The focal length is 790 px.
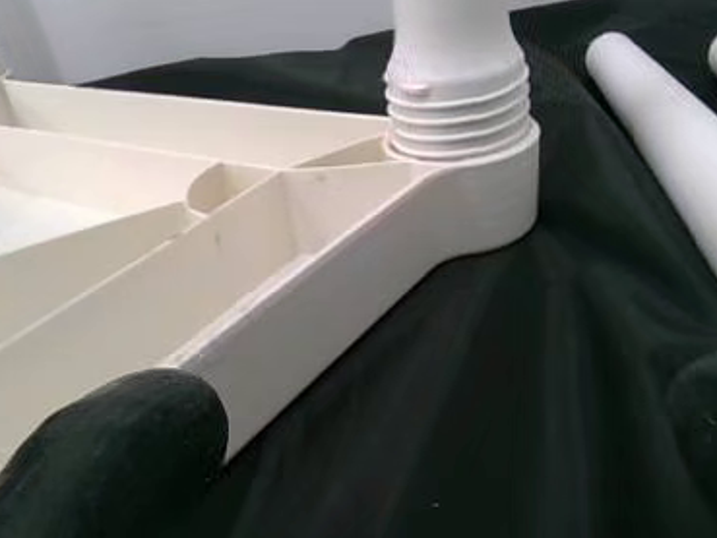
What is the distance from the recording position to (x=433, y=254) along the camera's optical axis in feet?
0.825

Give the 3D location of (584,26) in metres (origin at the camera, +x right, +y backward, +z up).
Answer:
(0.127, -0.445, 0.137)

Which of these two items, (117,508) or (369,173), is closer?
(117,508)

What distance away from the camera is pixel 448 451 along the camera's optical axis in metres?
0.181

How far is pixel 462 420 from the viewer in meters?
0.189

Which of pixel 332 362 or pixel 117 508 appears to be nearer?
pixel 117 508

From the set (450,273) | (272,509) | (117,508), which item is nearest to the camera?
(117,508)

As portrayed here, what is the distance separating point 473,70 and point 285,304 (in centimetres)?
9.7

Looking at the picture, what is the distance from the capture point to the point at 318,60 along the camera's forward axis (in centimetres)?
47.8

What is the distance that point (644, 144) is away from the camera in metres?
0.292

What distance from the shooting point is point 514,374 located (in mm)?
202

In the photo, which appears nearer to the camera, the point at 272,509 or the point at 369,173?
the point at 272,509

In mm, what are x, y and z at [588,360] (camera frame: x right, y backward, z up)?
(60, -203, -24)

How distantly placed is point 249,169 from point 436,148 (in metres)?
0.079

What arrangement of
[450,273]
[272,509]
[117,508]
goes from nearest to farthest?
[117,508] → [272,509] → [450,273]

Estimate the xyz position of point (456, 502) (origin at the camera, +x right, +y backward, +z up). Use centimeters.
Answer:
(2.1, -16.7, -5.0)

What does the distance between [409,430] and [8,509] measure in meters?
0.131

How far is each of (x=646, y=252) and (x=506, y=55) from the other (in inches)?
2.92

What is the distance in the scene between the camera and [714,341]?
0.196 meters

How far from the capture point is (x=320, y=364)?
0.697 ft

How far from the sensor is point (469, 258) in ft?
0.854

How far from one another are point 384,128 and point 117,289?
106 mm

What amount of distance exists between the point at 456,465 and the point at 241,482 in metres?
0.050
